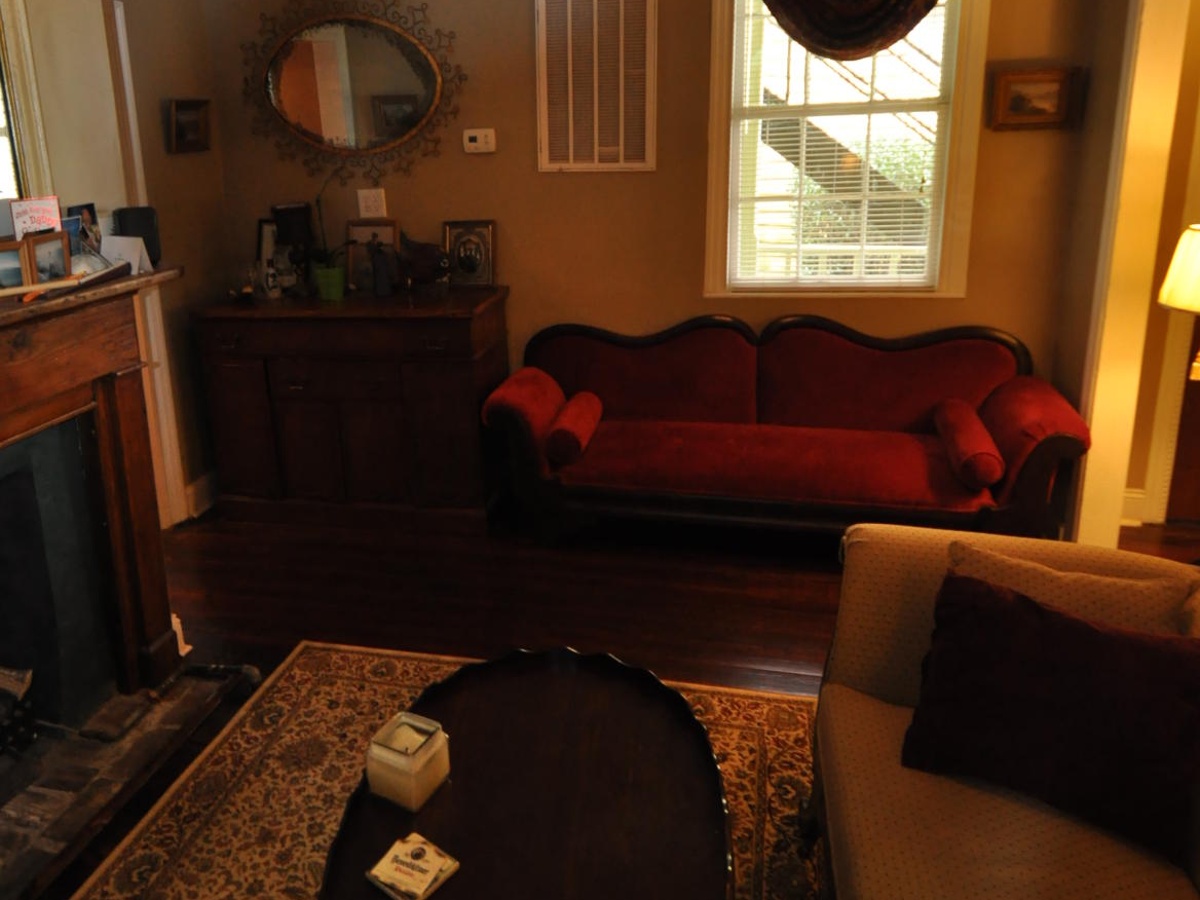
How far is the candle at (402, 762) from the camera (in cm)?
138.8
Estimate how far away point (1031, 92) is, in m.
2.843
